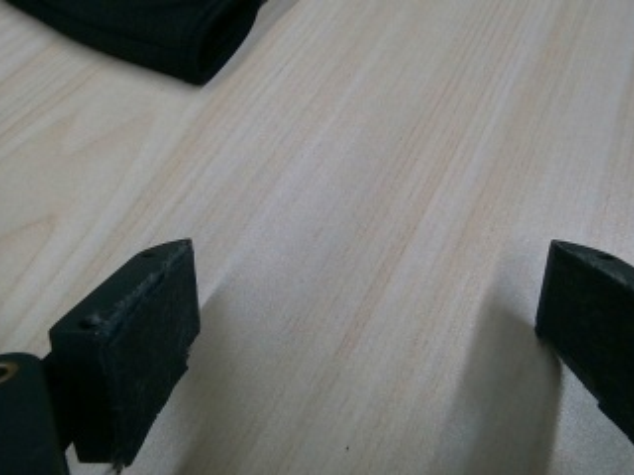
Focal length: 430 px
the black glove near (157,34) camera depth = 0.136 meters.
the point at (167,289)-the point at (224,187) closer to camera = The point at (167,289).
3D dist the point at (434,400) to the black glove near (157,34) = 0.133 meters.
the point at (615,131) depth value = 0.130 meters.
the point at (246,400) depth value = 0.097 meters.
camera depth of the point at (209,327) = 0.105 meters.
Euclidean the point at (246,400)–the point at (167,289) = 0.036 meters.
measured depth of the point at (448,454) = 0.091 meters.
